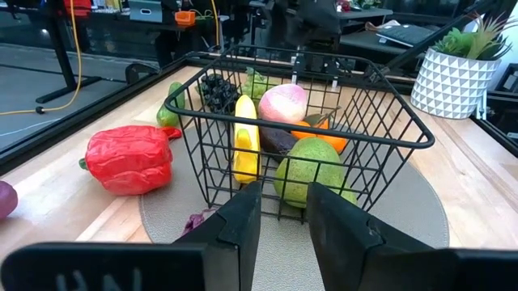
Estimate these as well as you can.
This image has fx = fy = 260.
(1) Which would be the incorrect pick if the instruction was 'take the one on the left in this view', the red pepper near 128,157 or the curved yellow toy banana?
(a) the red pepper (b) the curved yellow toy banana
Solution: b
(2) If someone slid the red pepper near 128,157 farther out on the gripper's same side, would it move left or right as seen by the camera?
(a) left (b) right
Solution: a
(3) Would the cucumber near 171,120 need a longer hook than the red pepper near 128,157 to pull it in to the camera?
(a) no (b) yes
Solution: b
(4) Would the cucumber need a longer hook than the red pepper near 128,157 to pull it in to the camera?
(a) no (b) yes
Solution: b
